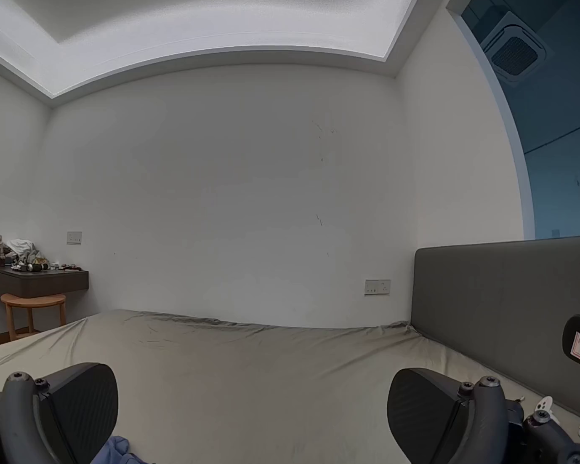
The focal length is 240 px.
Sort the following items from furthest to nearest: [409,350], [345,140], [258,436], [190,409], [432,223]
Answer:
[345,140] > [432,223] > [409,350] > [190,409] > [258,436]

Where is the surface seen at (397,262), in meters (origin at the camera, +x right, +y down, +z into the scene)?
(0.699, 0.188, 1.456)

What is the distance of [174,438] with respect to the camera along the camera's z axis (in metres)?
0.352

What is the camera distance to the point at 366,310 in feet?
4.643

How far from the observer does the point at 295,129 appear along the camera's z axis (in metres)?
1.503

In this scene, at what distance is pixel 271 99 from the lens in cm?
151.7

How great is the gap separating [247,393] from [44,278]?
4.520 feet

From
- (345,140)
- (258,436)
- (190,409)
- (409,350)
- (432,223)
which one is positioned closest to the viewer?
(258,436)

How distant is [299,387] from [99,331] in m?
0.990

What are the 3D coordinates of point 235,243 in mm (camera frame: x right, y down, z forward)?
(-324, 68, 1400)

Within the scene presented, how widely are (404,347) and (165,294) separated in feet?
4.632

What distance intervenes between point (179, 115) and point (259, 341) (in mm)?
1561

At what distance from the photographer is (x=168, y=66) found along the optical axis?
1.421 m

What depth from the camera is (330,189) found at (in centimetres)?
147.5

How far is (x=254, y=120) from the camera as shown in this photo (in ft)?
4.894

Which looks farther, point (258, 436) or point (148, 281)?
point (148, 281)

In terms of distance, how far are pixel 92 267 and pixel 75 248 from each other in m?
0.247

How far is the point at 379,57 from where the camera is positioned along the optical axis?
1.473 meters

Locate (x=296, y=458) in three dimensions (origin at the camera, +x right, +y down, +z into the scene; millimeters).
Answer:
(34, 472, 354)

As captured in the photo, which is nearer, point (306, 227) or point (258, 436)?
point (258, 436)

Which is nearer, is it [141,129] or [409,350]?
[409,350]

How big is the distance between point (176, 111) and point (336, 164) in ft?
3.884

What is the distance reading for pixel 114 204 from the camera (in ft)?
4.475
